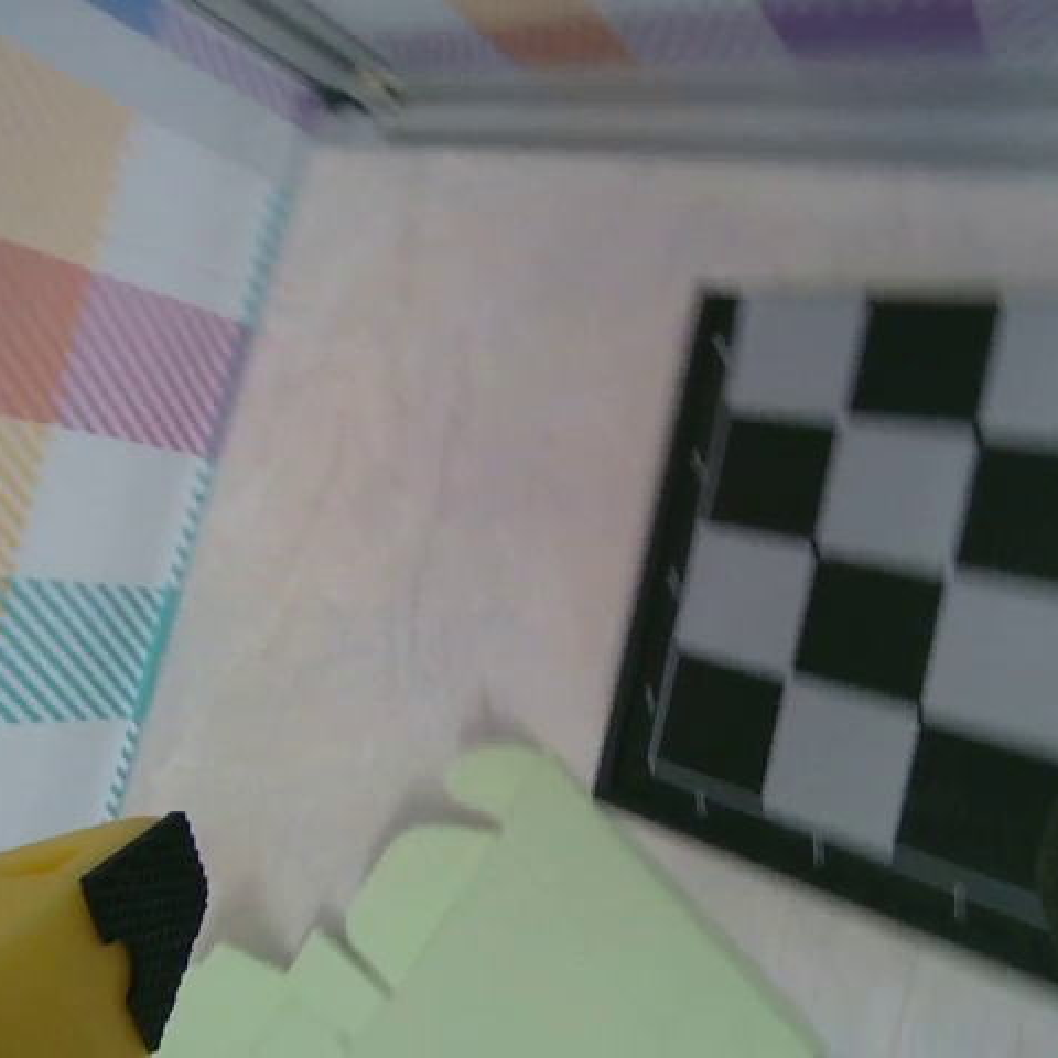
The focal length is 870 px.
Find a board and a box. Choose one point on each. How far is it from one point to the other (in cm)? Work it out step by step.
Board: at (1017, 552), depth ≈ 23.2 cm
Box: at (554, 926), depth ≈ 34.3 cm
Gap in the image plane ≈ 20.1 cm
Depth gap = 34.3 - 23.2 = 11.1 cm
Total distance = √(gap in the image plane² + depth gap²) = √(20.1² + 11.1²) = 23.0 cm
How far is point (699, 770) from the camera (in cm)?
27.4
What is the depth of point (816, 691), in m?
0.256
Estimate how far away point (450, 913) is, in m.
0.373
